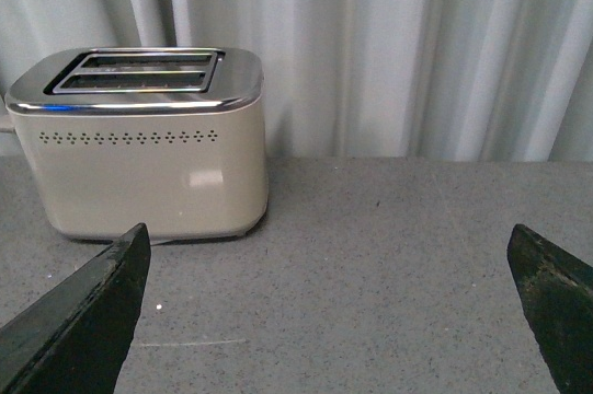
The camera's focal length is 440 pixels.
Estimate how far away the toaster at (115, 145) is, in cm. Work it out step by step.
True size ≈ 23.5 cm
Edge pixels: (23, 149), (263, 139)
Apparent size = √((263 - 23)² + (149 - 139)²) = 240 px
Depth = focal length × true size / apparent size = 440 × 23.5 / 240 = 43.1 cm
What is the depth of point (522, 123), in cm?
62.7
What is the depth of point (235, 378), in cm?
35.5
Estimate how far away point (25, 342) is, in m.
0.064
